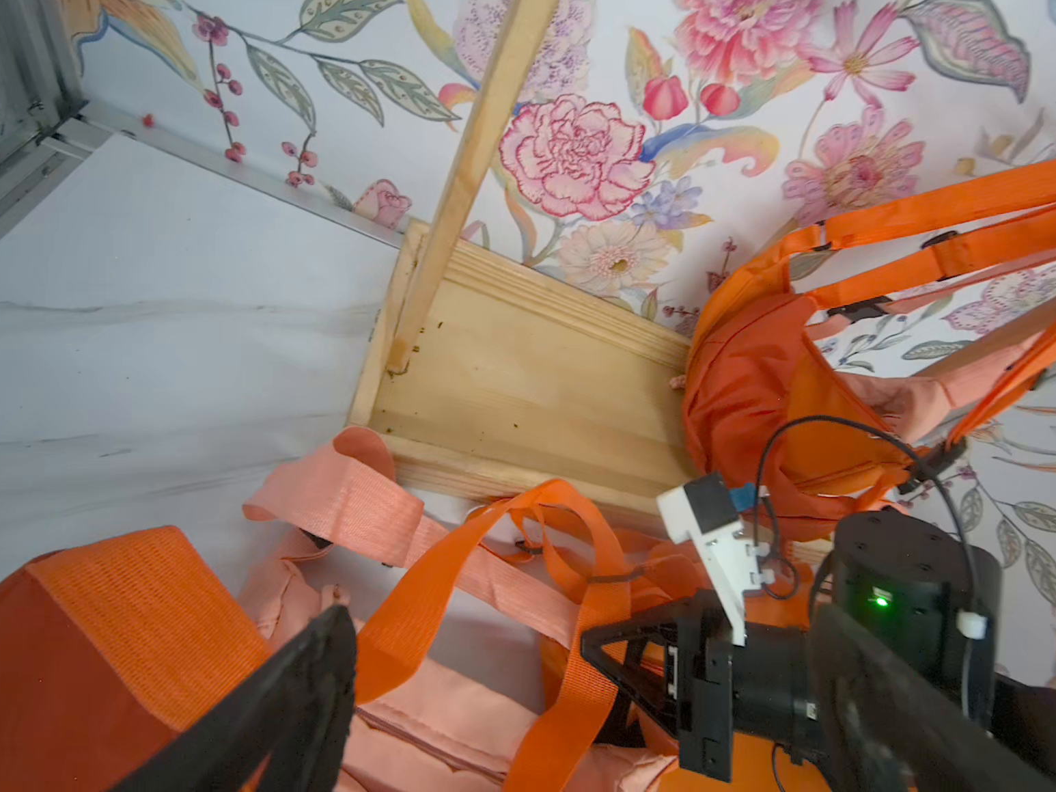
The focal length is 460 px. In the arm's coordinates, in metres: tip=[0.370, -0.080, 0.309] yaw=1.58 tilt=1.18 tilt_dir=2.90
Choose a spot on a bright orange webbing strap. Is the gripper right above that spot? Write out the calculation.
Bright orange webbing strap: pixel (397, 636)
Spot straight below the gripper: (396, 693)
Error right in the image ≈ -0.005 m
Error up in the image ≈ 0.022 m
Image right, in the arm's axes = (cos(yaw), sin(yaw)) = (cos(1.58), sin(1.58)) = (-0.009, 1.000)
Image up, in the arm's axes = (-sin(yaw), cos(yaw)) = (-1.000, -0.009)
Move = error right × image right + error up × image up = -0.005 × (-0.009, 1.000) + 0.022 × (-1.000, -0.009) = (-0.022, -0.005) m
Goal = tip + move = (0.370, -0.080) + (-0.022, -0.005) = (0.348, -0.085) m
Distance to move = √((-0.022)² + (-0.005)²) = 0.023 m
Lined up (within 0.02 m)? 0.023 ≥ 0.02, so no
